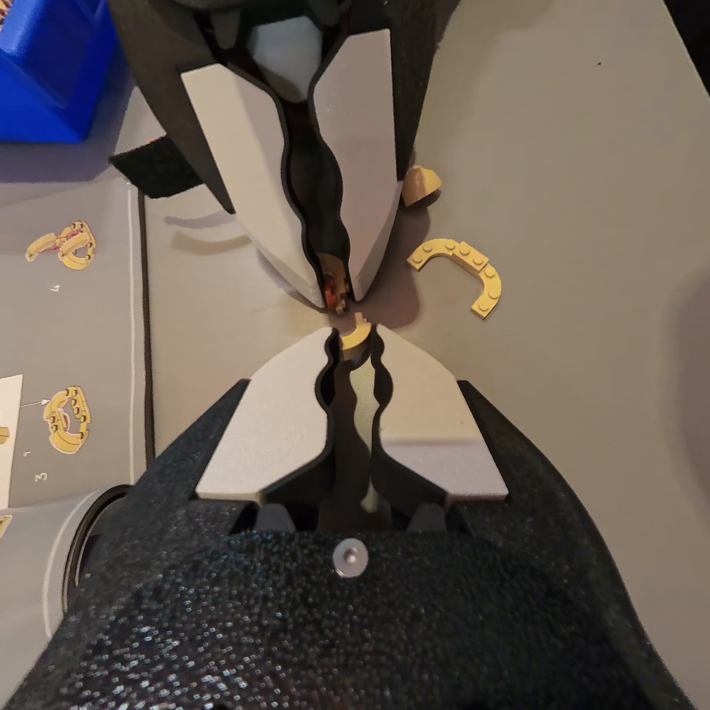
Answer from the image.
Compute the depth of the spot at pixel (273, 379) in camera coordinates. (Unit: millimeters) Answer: 94 mm
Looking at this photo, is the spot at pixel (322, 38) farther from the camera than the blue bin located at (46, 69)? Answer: No
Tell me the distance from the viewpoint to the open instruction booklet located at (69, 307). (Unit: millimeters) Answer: 164 mm
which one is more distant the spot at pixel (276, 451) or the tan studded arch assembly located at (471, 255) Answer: The tan studded arch assembly located at (471, 255)
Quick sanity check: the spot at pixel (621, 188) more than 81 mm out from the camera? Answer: Yes
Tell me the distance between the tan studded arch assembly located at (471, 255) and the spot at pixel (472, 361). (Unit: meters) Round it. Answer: 0.05 m
